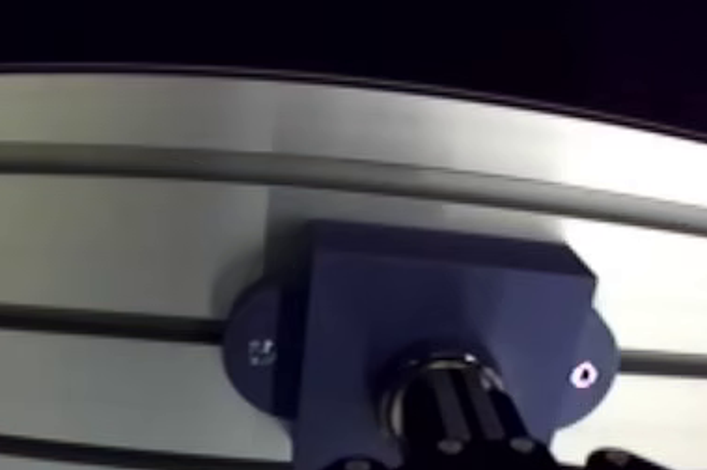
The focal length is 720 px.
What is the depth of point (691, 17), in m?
0.17
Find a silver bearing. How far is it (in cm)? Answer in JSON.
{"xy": [441, 366], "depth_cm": 17.5}
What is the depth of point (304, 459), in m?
0.20
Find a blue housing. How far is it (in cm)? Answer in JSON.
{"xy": [360, 306], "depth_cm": 18.0}
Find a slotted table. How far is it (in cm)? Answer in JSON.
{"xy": [6, 250], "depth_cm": 19.6}
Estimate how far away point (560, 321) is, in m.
0.18
